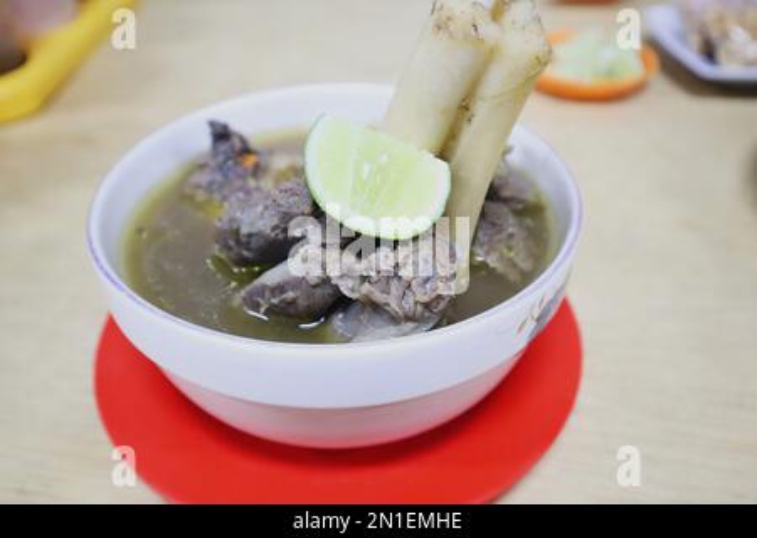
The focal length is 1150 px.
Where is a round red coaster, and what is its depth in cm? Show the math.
Pixel: (350, 473)
Opposite edges: (115, 443), (559, 429)
Apparent span = sqrt((559 - 115)^2 + (443 - 429)^2) = 444 px
Actual span: about 15.7 cm
Depth = focal length * actual span / apparent span = 1150 * 15.7 / 444 = 40.7 cm
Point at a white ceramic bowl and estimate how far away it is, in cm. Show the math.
Pixel: (323, 370)
Opposite edges: (91, 246), (522, 350)
Apparent span = sqrt((522 - 91)^2 + (350 - 246)^2) = 443 px
Actual span: about 14.4 cm
Depth = focal length * actual span / apparent span = 1150 * 14.4 / 443 = 37.4 cm
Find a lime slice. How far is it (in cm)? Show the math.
Pixel: (374, 180)
Opposite edges: (307, 147), (441, 212)
Apparent span = sqrt((441 - 307)^2 + (212 - 147)^2) = 149 px
Actual span: about 5.0 cm
Depth = focal length * actual span / apparent span = 1150 * 5.0 / 149 = 38.6 cm
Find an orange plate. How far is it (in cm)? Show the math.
Pixel: (596, 88)
Opposite edges: (537, 83), (656, 71)
Apparent span = sqrt((656 - 537)^2 + (83 - 71)^2) = 120 px
Actual span: about 7.0 cm
Depth = focal length * actual span / apparent span = 1150 * 7.0 / 120 = 67.1 cm
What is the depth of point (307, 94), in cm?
50.5
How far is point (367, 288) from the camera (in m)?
0.38
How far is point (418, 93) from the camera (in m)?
0.40
